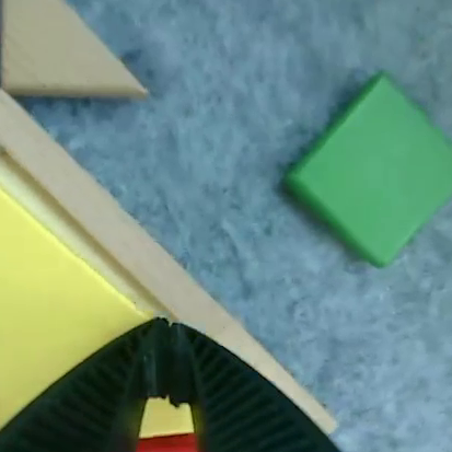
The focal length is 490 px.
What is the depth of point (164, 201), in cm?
12.8
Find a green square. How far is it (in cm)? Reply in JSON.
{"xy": [380, 183], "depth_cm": 12.3}
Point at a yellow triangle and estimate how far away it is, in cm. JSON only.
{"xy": [47, 296], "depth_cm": 11.7}
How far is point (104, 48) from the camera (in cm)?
11.5
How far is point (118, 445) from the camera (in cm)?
8.6
